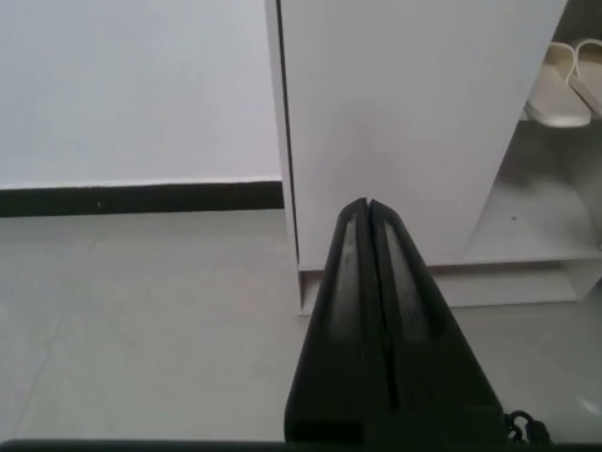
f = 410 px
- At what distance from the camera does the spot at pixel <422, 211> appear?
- About 447mm
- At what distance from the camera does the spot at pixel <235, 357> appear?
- About 581mm
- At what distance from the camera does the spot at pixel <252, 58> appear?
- About 556mm
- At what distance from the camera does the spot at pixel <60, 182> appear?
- About 697mm
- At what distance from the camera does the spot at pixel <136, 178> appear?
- About 693mm
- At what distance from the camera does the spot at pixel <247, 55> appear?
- About 554mm
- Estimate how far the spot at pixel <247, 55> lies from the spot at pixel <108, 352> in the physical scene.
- About 452mm
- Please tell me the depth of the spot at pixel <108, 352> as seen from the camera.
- About 595mm
